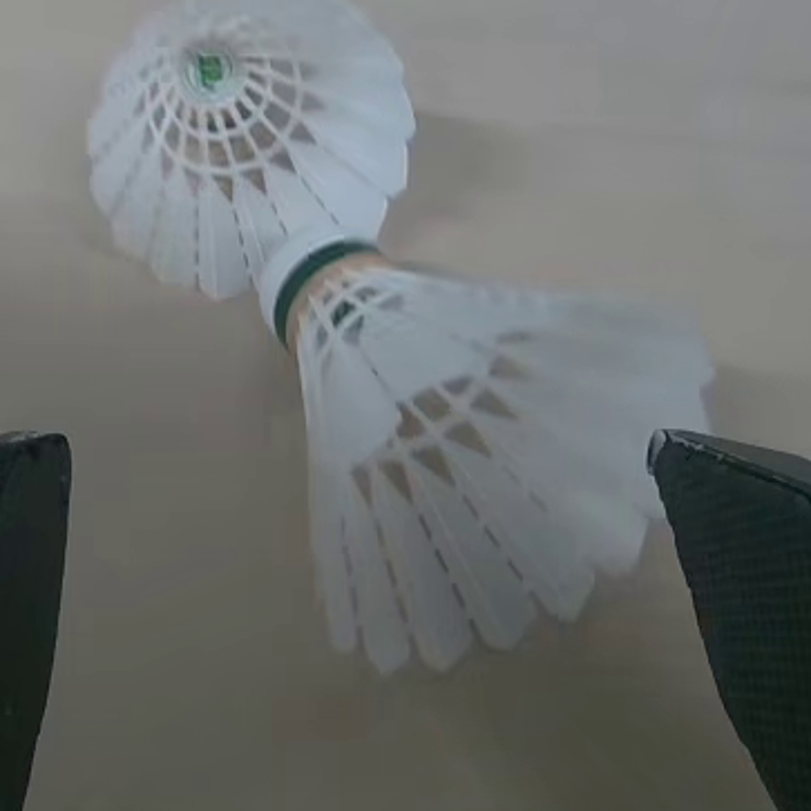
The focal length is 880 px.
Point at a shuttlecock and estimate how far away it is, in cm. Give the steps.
Location: (255, 123)
Opposite edges: (95, 194), (401, 63)
Size in the image = sqrt((401 - 95)^2 + (194 - 63)^2) = 333 px
Actual size ≈ 7.3 cm
Distance = focal length * actual size / size in the image = 880 * 7.3 / 333 = 19.3 cm
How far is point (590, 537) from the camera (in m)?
0.128
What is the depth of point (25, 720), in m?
0.077
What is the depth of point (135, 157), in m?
0.195
